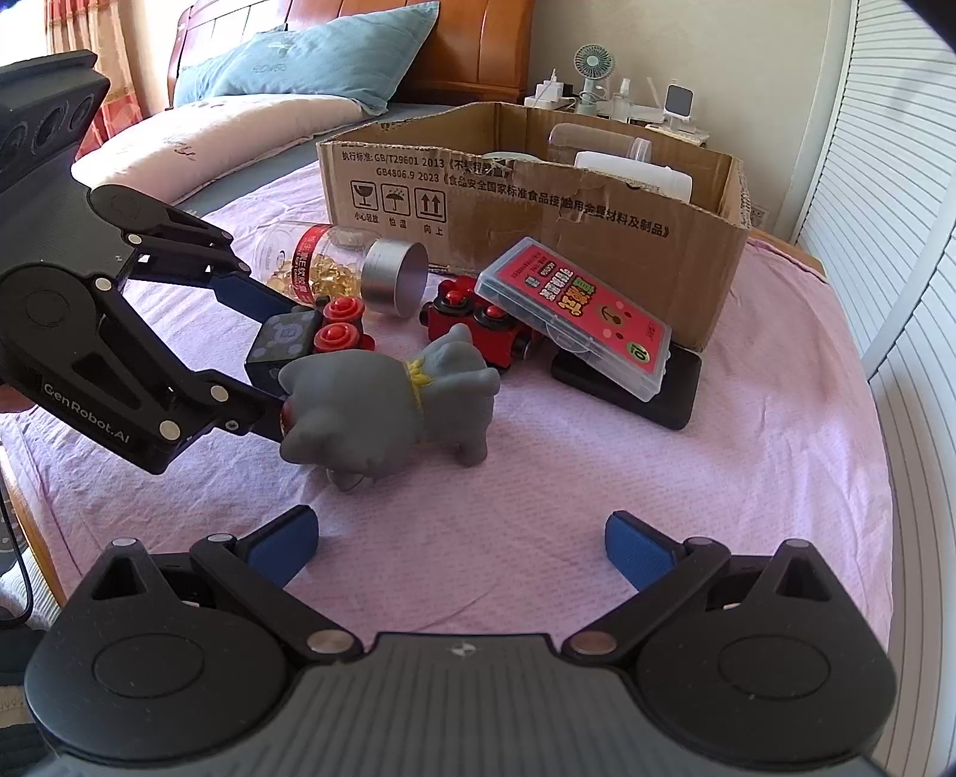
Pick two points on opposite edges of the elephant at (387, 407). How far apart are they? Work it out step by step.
True span ≈ 3.9 cm
Edge pixels: (378, 352), (399, 469)
Span in the image = √((399 − 378)² + (469 − 352)²) = 119 px
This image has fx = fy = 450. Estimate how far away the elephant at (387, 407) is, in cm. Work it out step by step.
Distance from the camera = focal length × true span ÷ span in the image = 450 × 3.9 ÷ 119 = 14.7 cm
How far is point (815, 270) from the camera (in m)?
0.309
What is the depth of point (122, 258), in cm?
13.0
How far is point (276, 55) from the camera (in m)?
0.876
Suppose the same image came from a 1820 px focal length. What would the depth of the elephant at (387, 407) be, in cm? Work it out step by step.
Distance from the camera = focal length × true span ÷ span in the image = 1820 × 3.9 ÷ 119 = 59.6 cm
